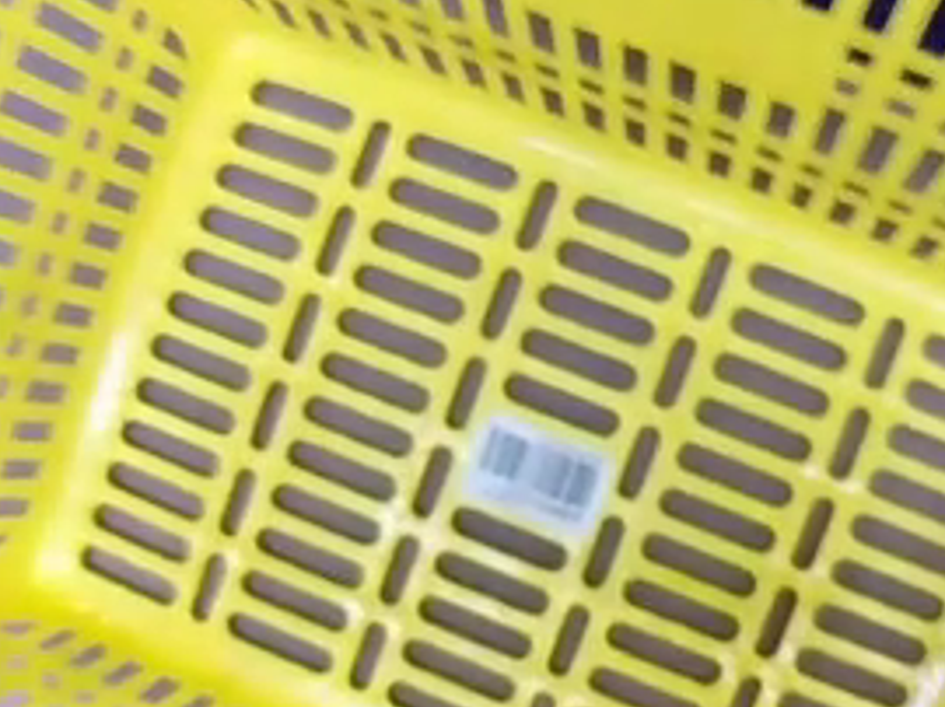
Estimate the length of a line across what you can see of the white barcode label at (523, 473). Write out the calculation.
Physical size ≈ 3.9 cm
Endpoints: (474, 454), (601, 504)
Apparent size = √((601 - 474)² + (504 - 454)²) = 136 px
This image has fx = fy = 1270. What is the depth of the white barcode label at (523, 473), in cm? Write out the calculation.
Depth = focal length × physical size / apparent size = 1270 × 3.9 / 136 = 36.4 cm
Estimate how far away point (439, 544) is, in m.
0.37
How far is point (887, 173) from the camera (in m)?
0.29
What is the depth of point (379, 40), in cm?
33.0
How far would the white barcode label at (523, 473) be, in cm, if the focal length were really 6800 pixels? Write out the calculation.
Depth = focal length × physical size / apparent size = 6800 × 3.9 / 136 = 195.0 cm
